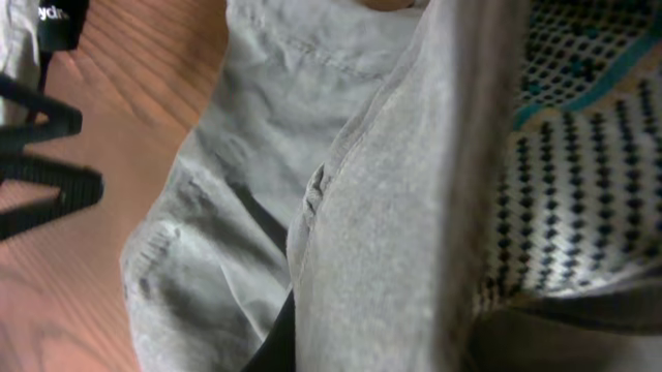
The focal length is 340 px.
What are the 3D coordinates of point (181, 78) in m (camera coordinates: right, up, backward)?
(-0.111, 0.081, -0.254)

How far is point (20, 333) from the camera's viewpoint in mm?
301

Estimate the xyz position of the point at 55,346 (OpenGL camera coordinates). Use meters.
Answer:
(-0.233, -0.139, -0.284)

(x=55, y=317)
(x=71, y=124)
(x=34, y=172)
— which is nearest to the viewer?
(x=34, y=172)

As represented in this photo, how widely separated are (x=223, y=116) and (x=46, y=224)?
121mm

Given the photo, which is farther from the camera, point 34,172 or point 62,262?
point 62,262

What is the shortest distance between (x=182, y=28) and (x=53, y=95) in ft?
0.503

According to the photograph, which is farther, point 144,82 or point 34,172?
point 144,82

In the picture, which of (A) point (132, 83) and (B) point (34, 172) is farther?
(A) point (132, 83)

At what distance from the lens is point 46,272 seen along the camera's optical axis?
0.964ft

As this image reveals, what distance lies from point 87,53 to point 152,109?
98 millimetres

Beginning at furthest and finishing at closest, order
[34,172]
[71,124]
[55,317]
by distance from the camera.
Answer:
[55,317]
[71,124]
[34,172]

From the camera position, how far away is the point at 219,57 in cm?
24.3

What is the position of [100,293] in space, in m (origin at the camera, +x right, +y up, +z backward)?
(-0.184, -0.089, -0.269)

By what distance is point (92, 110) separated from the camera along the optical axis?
0.937ft

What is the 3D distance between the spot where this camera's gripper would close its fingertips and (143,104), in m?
0.246

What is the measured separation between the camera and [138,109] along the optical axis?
0.268 m

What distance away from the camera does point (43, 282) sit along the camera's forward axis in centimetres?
29.4

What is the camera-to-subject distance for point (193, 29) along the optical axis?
25.3 cm

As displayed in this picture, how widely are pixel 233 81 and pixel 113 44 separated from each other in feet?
0.460

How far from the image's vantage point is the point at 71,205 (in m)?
0.133

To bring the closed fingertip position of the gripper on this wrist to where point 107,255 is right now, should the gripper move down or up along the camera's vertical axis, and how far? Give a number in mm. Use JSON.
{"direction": "down", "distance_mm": 23}

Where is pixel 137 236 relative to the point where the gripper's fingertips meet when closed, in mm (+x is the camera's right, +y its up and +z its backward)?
(-146, -5, -160)

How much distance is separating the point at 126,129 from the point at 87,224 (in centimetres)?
8.8

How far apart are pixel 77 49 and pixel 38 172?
0.243m

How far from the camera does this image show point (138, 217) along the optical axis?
260 millimetres
